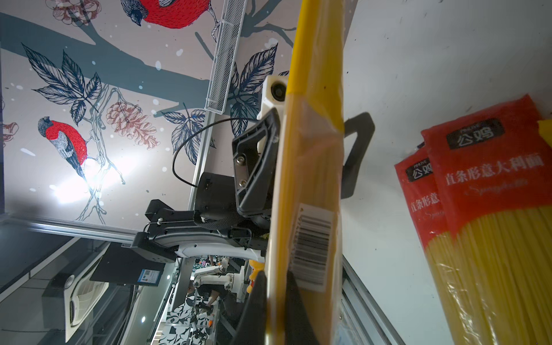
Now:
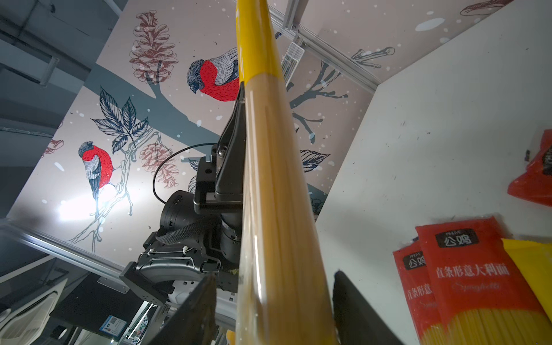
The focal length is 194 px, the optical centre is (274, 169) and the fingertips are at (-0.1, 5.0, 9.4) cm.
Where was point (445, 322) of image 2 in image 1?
[454, 230]
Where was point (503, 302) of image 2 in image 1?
[530, 199]
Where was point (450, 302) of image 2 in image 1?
[461, 209]
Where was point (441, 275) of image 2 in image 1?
[451, 182]
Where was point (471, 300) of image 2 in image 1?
[488, 204]
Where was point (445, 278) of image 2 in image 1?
[456, 184]
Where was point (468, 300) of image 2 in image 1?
[484, 204]
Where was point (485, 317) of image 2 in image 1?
[504, 219]
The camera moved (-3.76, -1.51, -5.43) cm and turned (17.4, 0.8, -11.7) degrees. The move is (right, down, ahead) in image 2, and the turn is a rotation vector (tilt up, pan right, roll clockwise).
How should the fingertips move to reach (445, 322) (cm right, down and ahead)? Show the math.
In image 1: (454, 230)
Lens distortion: small, but non-square pixels can throw off triangulation
Depth by eye ≈ 21.5 cm
Right of the camera ≈ 18.9 cm
Down from the camera ≈ 15.9 cm
From the fingertips = (right, down, depth) - fingertips = (18.9, 15.9, 21.5) - (-0.1, 5.0, 9.4) = (19.0, 10.9, 12.1) cm
Between the fingers? no
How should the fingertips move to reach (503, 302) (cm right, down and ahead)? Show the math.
In image 1: (530, 199)
Lens distortion: small
With the camera's turn undone = (530, 199) rotated by (-17.4, -0.8, 11.7) degrees = (541, 324)
Shift in x = 541 - 503 = 38 px
Pixels from centre = 541 - 274 = 267 px
Depth = (focal length * move right - pixels from centre * move ahead) / shift = (194 * (-3.76) - 267 * (-5.43)) / 38 = (-729.44 - (-1449.81)) / 38 = 720.37 / 38 = 19.0 cm
Right of the camera ≈ 22.4 cm
Down from the camera ≈ 12.2 cm
From the fingertips = (right, down, depth) - fingertips = (22.4, 12.2, 19.0) - (-0.1, 5.0, 9.4) = (22.5, 7.2, 9.6) cm
Between the fingers? no
